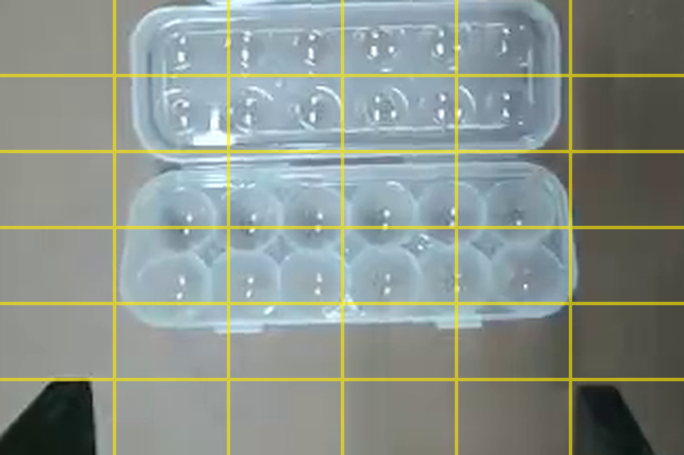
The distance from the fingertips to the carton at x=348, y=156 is 43.6 cm.
